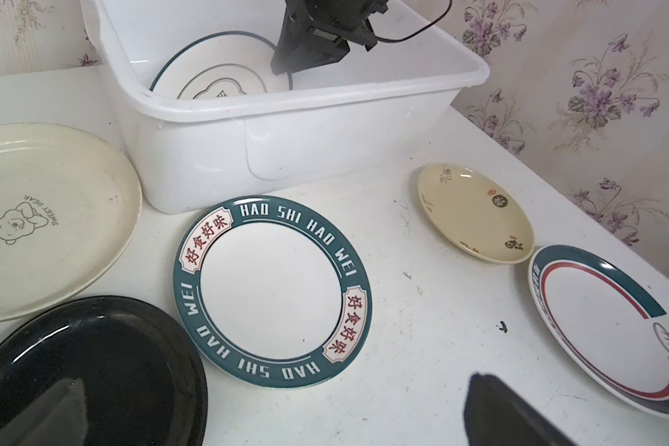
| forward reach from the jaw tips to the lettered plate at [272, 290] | 21.6 cm |
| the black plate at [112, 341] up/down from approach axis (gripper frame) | 14.5 cm down |
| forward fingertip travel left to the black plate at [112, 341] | 14.8 cm |
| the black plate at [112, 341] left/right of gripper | Left |
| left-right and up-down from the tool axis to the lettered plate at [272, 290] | 0.2 cm to the left, 16.1 cm down |
